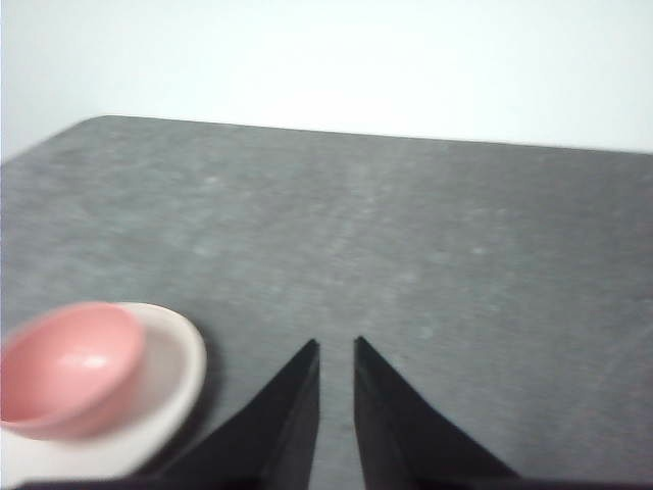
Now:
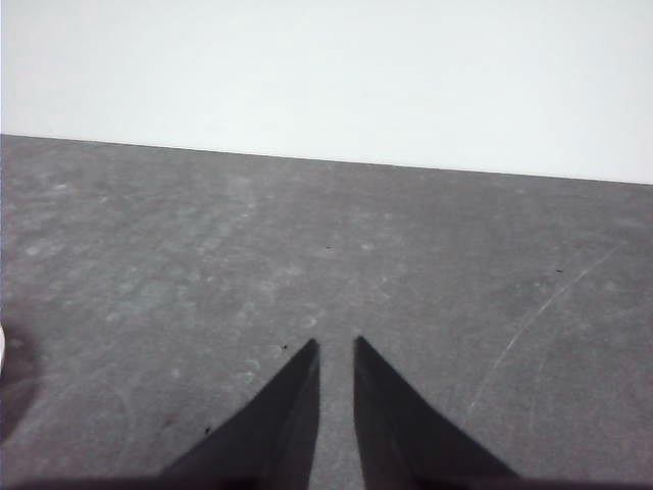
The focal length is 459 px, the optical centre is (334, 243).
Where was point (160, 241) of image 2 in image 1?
[297, 241]
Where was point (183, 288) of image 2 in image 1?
[319, 292]
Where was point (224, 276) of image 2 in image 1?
[351, 280]
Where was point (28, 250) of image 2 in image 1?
[198, 250]
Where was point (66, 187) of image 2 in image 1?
[216, 180]
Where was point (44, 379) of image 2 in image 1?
[228, 373]
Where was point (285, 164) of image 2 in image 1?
[399, 147]
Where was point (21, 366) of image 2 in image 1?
[211, 362]
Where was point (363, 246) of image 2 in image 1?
[475, 250]
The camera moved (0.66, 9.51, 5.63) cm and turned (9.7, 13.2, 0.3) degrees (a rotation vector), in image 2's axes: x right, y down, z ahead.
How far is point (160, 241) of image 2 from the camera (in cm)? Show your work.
Same point in image 1: (297, 241)
Lens distortion: small
Corrected for the turn = (297, 241) rotated by (-9.7, -13.2, -0.3) degrees = (185, 322)
Parallax in y = 322 − 241 = 81 px
Pixels from centre = 322 − 243 = 79 px
Depth = (focal length × move down − pixels from centre × move ahead) / parallax = (459 × 9.51 − 79 × 5.63) / 81 = (4365.09 − 444.77) / 81 = 3920.32 / 81 = 48.4 cm
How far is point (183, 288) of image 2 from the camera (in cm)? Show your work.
Same point in image 1: (319, 292)
Lens distortion: small
Corrected for the turn = (319, 292) rotated by (-9.7, -13.2, -0.3) degrees = (208, 377)
Parallax in y = 377 − 288 = 89 px
Pixels from centre = 377 − 243 = 134 px
Depth = (focal length × move down − pixels from centre × move ahead) / parallax = (459 × 9.51 − 134 × 5.63) / 89 = (4365.09 − 754.42) / 89 = 3610.67 / 89 = 40.6 cm
